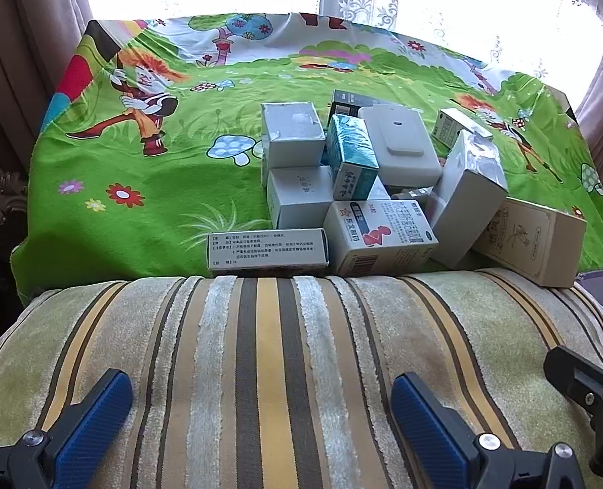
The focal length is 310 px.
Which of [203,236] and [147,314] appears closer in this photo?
[147,314]

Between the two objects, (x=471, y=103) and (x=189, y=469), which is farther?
(x=471, y=103)

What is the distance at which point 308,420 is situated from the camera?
9.4 cm

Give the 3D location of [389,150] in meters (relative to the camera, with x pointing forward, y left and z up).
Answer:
(0.256, -0.077, 0.082)

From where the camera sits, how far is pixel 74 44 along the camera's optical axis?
0.38 m

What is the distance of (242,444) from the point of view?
0.279 feet

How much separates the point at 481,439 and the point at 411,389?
33mm

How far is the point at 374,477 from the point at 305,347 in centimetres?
5.8

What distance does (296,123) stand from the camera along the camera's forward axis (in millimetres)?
218

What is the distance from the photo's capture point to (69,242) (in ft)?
0.62

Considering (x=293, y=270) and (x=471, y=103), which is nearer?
(x=293, y=270)

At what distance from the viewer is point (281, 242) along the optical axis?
0.19 meters

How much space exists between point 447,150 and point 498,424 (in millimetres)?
342

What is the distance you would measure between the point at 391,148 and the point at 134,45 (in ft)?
1.40

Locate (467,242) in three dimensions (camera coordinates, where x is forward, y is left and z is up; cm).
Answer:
(21.3, -12.6, 0.4)

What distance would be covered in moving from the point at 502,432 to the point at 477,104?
625 mm

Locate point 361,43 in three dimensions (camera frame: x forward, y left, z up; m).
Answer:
(0.588, -0.147, 0.452)

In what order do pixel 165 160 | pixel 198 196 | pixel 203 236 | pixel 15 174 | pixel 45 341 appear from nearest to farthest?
pixel 45 341, pixel 203 236, pixel 198 196, pixel 165 160, pixel 15 174

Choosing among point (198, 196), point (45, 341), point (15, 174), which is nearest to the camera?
point (45, 341)

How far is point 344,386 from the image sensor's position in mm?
106

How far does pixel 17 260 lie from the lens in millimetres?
190

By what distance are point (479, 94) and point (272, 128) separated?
60.2 cm

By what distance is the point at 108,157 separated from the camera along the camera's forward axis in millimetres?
257
